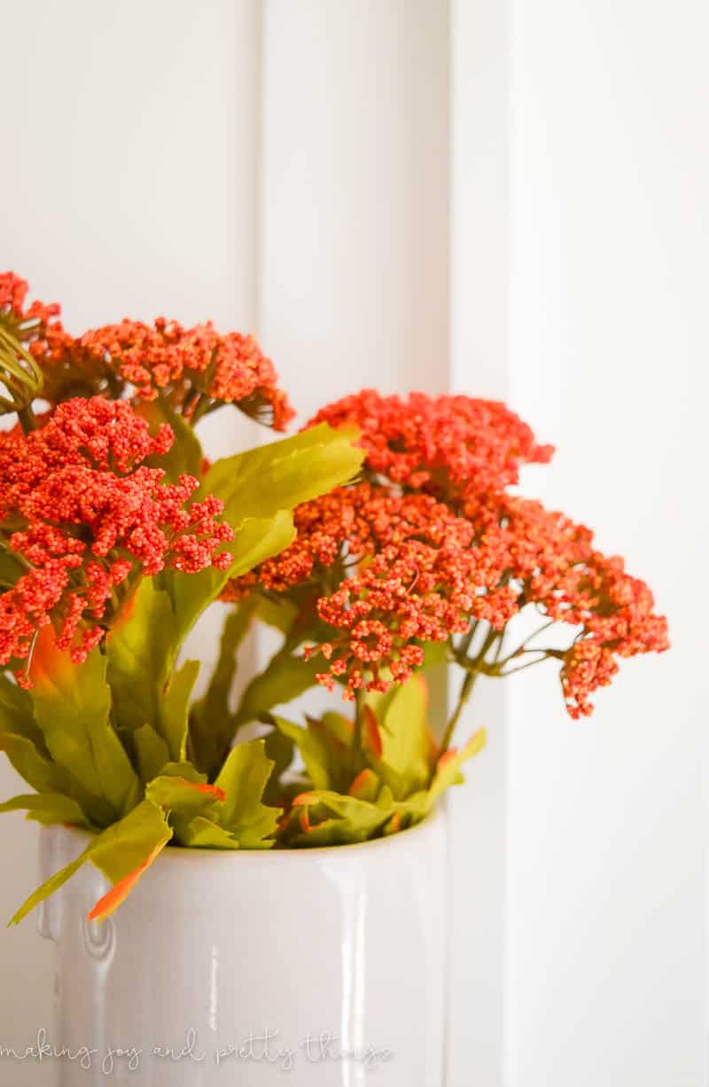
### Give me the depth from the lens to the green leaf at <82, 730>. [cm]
34.8 cm

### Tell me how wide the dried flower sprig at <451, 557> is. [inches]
3.8 in

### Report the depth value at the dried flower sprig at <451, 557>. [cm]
34.0 cm

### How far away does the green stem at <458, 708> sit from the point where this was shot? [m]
0.388 m

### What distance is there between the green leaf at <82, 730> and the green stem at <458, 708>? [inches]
4.1 in

